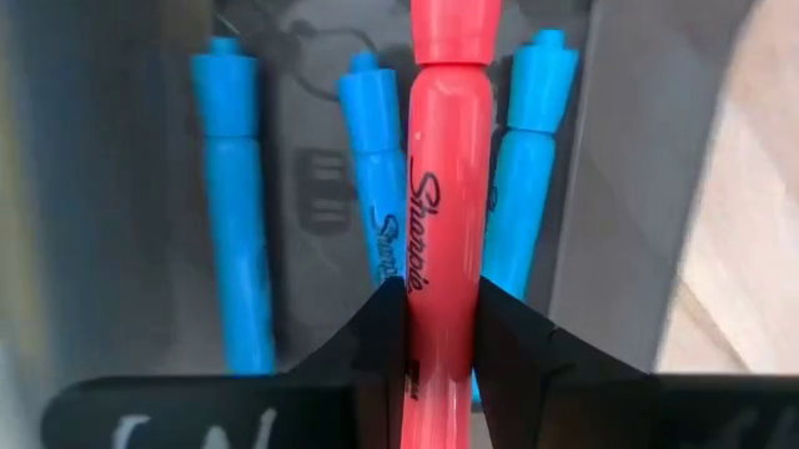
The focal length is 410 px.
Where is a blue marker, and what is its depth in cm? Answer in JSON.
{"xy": [222, 69], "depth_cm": 12.2}
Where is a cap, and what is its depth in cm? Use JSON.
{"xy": [544, 61], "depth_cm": 11.8}
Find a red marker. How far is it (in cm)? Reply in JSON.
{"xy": [456, 24], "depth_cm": 7.5}
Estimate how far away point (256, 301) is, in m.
0.144
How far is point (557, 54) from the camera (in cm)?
11.7
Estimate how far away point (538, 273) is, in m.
0.152
